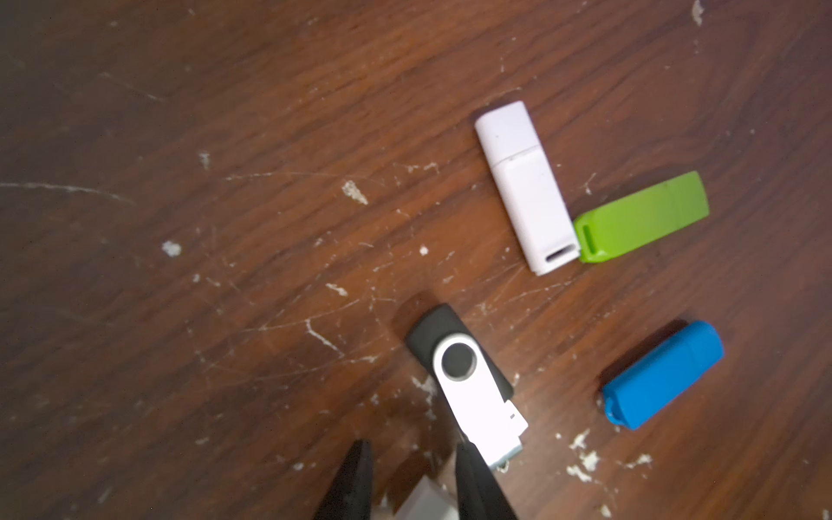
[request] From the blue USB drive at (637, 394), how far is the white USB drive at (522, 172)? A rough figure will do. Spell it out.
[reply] four inches
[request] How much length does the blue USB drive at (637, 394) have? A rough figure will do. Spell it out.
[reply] two inches
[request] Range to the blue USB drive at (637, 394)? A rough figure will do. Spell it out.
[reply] four inches
